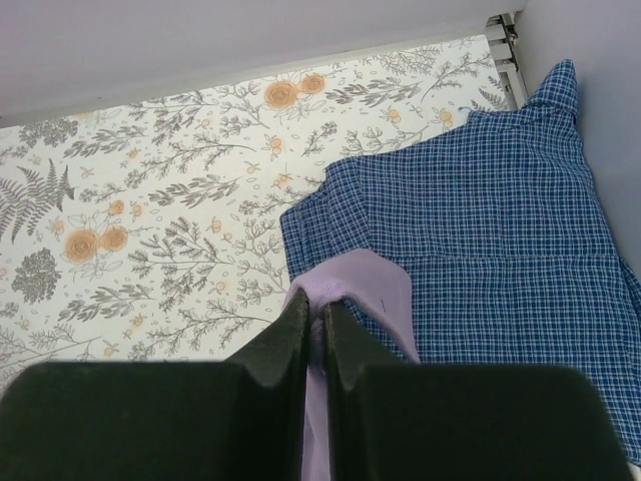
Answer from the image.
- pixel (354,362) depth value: 3 in
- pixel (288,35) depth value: 18 in
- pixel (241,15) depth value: 17 in
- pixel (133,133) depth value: 19 in
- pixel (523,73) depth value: 18 in
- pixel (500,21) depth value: 19 in
